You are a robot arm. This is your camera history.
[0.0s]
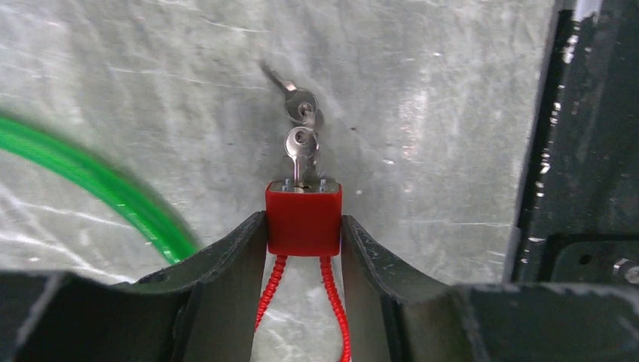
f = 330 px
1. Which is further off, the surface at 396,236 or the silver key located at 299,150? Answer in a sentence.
The more distant is the surface at 396,236.
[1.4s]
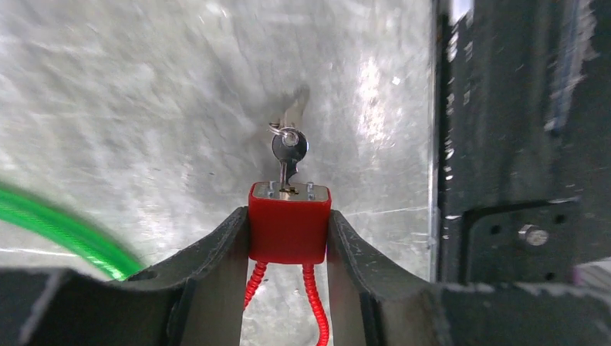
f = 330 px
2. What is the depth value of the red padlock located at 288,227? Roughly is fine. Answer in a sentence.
I'd estimate 5 in.
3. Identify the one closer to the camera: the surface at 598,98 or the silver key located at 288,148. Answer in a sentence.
The silver key located at 288,148 is nearer.
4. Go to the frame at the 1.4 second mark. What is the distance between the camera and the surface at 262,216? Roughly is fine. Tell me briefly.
5 in, roughly.
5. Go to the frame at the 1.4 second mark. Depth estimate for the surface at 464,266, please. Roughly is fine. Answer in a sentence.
The surface at 464,266 sits about 8 in away.
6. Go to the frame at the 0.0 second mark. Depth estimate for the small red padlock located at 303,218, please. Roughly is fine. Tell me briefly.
About 6 in.
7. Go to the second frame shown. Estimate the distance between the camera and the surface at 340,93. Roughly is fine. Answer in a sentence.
The surface at 340,93 sits about 6 in away.
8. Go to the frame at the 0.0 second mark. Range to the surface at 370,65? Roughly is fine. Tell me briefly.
Somewhere near 6 in.
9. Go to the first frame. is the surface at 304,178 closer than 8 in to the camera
Yes.
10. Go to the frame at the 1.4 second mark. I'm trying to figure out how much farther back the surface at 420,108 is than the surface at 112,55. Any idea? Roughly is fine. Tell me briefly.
Roughly 1 in farther from the camera.
